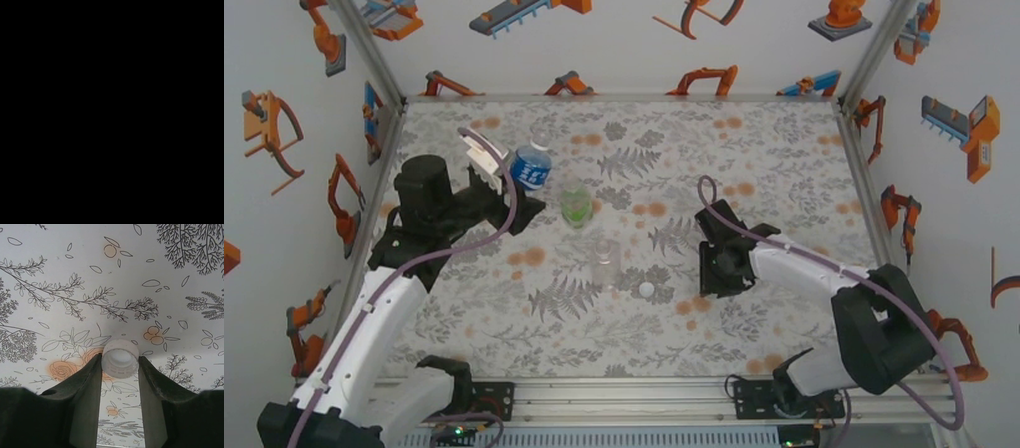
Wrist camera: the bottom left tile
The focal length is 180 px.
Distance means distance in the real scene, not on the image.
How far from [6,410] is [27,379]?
0.172 meters

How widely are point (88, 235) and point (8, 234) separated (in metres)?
0.049

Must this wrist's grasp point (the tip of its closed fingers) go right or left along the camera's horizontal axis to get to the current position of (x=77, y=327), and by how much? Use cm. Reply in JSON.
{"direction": "left", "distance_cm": 3.4}

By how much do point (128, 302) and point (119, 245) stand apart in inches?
1.43

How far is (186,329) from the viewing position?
130 millimetres

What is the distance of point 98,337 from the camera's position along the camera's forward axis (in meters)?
0.146

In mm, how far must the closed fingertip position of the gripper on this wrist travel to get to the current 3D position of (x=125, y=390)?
45

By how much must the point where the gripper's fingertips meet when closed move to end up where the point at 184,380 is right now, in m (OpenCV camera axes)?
(0.057, 0.021, 0.010)

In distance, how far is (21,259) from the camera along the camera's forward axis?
120mm

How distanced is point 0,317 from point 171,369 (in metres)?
0.145

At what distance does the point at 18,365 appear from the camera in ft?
0.585

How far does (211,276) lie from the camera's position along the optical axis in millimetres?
107

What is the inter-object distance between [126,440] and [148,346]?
0.510ft

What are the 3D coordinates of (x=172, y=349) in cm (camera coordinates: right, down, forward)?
(4.8, 1.0, 14.2)

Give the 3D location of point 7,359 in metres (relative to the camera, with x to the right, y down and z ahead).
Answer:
(-0.098, 0.022, 0.176)

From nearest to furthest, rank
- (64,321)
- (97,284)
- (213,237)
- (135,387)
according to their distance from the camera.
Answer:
(213,237), (97,284), (64,321), (135,387)

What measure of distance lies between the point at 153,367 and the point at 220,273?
0.070 meters

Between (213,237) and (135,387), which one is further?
(135,387)

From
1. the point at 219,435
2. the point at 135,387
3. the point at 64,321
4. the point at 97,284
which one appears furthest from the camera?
the point at 135,387

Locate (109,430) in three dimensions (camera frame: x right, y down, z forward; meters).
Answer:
(-0.003, 0.117, 0.225)

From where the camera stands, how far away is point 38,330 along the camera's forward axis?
15.1 cm

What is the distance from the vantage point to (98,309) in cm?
13.2

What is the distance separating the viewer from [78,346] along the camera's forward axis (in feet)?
0.507

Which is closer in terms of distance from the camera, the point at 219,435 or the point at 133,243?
the point at 219,435

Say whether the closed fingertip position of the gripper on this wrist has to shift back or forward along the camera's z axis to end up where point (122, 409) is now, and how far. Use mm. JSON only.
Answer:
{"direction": "forward", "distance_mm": 47}

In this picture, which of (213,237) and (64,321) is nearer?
(213,237)

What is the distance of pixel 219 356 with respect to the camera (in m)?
0.140
